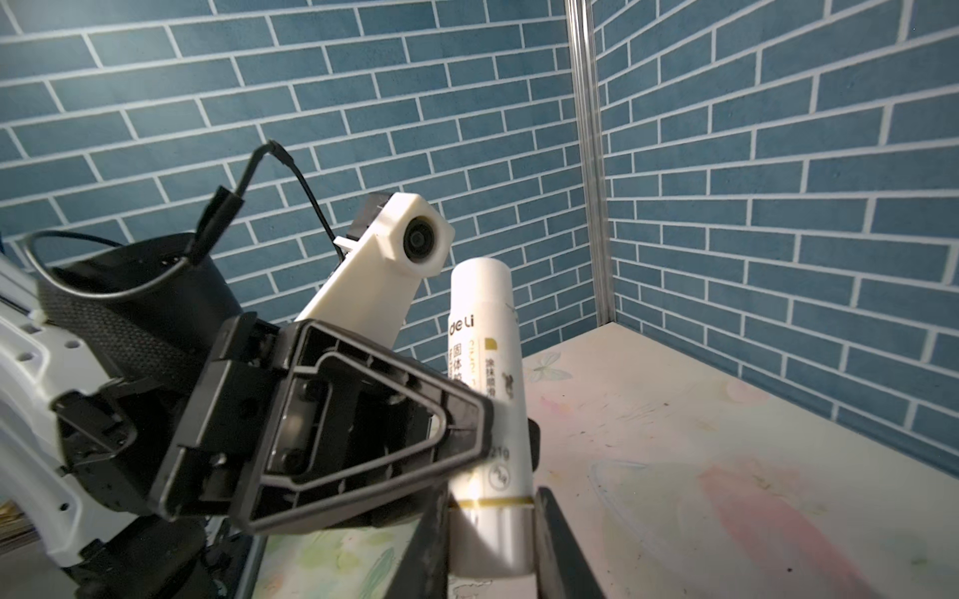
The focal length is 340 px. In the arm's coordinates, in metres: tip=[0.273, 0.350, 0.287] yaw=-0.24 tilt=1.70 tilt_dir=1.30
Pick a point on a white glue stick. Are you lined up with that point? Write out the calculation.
White glue stick: at (491, 510)
Where the gripper would land if lowered straight down: (484, 507)
Offset right in the image ≈ 0.004 m
Offset up in the image ≈ -0.007 m
Image right, in the arm's axes = (cos(yaw), sin(yaw)) = (cos(-0.24), sin(-0.24)) = (0.971, -0.238)
Image up, in the arm's axes = (-sin(yaw), cos(yaw)) = (0.238, 0.971)
Move = offset right · image right + offset up · image up = 0.004 · (0.971, -0.238) + (-0.007) · (0.238, 0.971) = (0.002, -0.008) m
New position = tip + move = (0.273, 0.350) + (0.002, -0.008) = (0.275, 0.342) m
Length of the move = √(0.002² + (-0.008)²) = 0.008 m
Lined up (within 0.02 m)? 0.008 < 0.02, so yes
